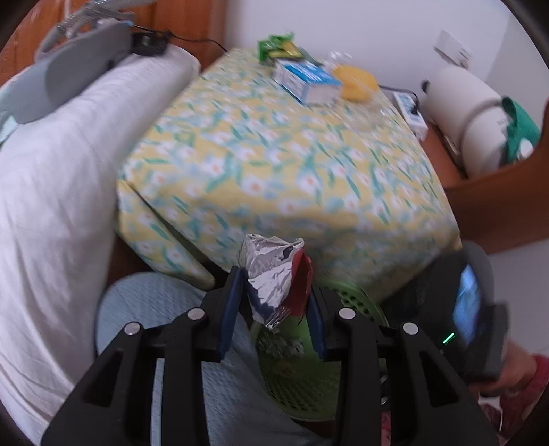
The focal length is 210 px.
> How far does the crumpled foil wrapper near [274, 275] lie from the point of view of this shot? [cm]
Roughly 10.1 cm
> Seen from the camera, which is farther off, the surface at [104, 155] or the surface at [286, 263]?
The surface at [104, 155]
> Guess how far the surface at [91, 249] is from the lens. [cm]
Roughly 13.9 cm
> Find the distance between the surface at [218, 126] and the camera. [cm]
Roughly 21.1 cm
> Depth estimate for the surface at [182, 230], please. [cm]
Roughly 22.0 cm
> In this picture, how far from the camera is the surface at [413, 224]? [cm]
Roughly 20.3 cm
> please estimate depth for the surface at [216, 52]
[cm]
Roughly 38.0 cm
